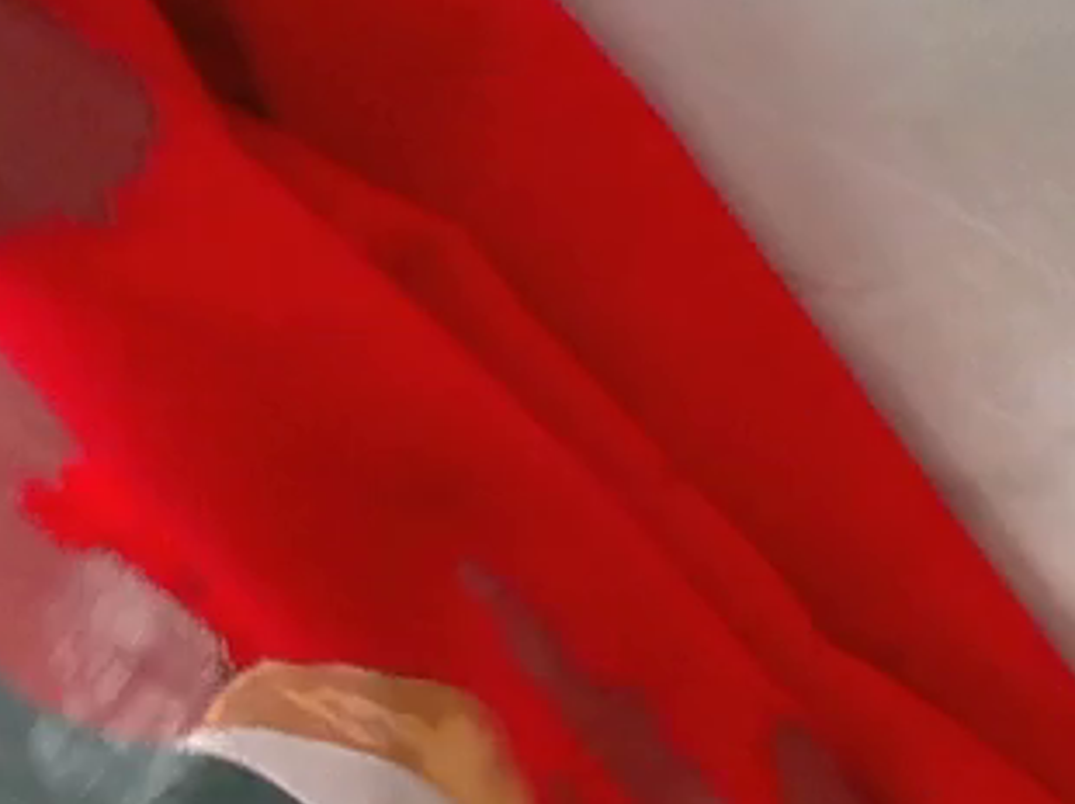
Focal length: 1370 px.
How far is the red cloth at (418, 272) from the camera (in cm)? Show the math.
Real size ≈ 4.1 cm
Endpoints: (187, 600), (585, 37)
Apparent size = sqrt((585 - 187)^2 + (600 - 37)^2) = 689 px
Distance = focal length * real size / apparent size = 1370 * 4.1 / 689 = 8.2 cm
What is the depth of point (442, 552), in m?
0.08
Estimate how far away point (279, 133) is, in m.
0.09
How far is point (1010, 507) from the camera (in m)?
0.09
